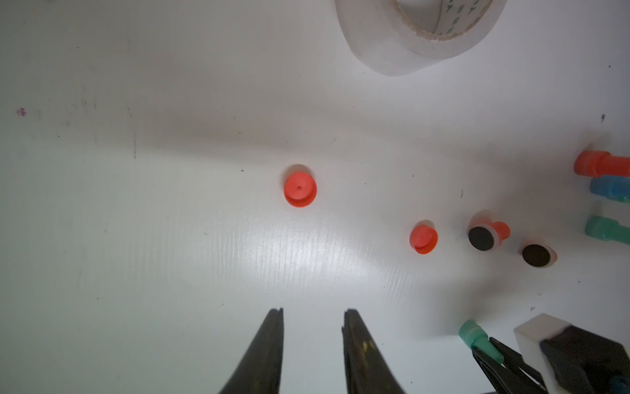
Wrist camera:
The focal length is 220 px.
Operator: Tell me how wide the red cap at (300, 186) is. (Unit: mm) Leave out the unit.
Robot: 26
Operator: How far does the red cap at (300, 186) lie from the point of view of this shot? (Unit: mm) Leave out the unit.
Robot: 176
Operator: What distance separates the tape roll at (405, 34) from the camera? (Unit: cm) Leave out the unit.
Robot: 12.3
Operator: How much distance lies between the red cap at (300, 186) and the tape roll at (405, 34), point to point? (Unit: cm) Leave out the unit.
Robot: 11.2
